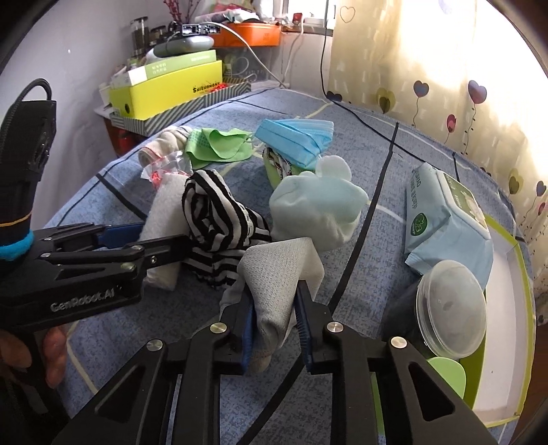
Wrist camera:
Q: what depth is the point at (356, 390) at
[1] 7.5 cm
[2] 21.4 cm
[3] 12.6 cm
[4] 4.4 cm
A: [4] 4.4 cm
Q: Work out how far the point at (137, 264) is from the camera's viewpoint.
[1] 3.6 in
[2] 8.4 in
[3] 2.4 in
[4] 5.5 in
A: [1] 3.6 in
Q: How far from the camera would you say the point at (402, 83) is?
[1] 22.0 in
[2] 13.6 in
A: [2] 13.6 in
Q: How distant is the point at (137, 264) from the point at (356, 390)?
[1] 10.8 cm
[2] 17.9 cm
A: [1] 10.8 cm
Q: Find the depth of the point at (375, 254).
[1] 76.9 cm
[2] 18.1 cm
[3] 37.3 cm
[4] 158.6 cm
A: [2] 18.1 cm
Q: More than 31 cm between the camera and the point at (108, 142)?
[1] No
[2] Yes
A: [2] Yes
